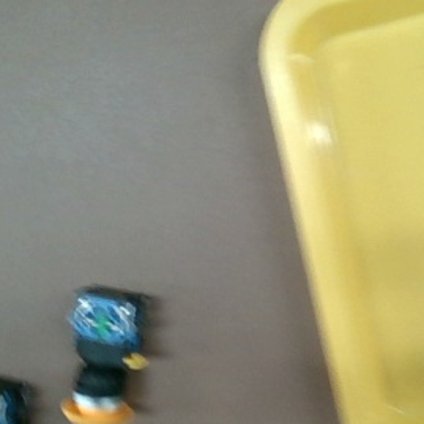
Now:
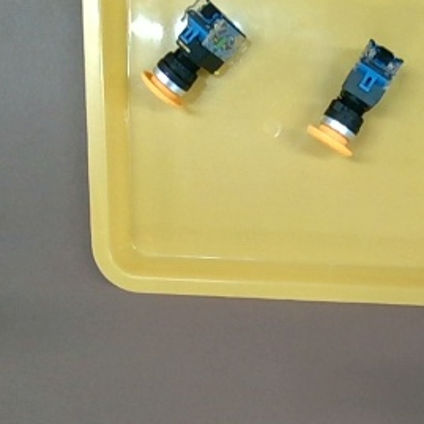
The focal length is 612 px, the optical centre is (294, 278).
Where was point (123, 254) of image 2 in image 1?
[383, 423]
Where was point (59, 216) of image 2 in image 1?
[276, 389]
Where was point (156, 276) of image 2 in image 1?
out of view
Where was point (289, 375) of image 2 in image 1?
out of view
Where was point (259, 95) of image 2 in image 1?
out of view
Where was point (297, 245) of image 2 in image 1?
out of view
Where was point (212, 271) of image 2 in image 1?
out of view
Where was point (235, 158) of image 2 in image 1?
out of view
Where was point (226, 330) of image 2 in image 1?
out of view
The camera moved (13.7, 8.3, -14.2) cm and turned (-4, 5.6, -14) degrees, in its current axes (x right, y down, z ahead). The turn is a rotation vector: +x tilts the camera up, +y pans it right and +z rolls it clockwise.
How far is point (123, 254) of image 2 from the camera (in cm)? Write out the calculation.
Same point in image 1: (383, 423)
Lens distortion: small
Without the rotation = (383, 423) rotated by (4, -5.6, 14) degrees = (291, 388)
Disparity in x = 291 - 123 = 168 px
Pixels from centre = 291 - 294 = -3 px
Depth = (focal length · move right - pixels from centre · move ahead) / disparity = (612 · 13.7 - (-3) · (-14.2)) / 168 = (8384.4 - 42.6) / 168 = 8341.8 / 168 = 49.7 cm
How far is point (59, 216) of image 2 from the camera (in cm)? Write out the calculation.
Same point in image 1: (276, 389)
Lens distortion: small
Without the rotation = (276, 389) rotated by (4, -5.6, 14) degrees = (196, 332)
Disparity in x = 196 - 59 = 137 px
Pixels from centre = 196 - 294 = -98 px
Depth = (focal length · move right - pixels from centre · move ahead) / disparity = (612 · 13.7 - (-98) · (-14.2)) / 137 = (8384.4 - 1391.6) / 137 = 6992.8 / 137 = 51.0 cm
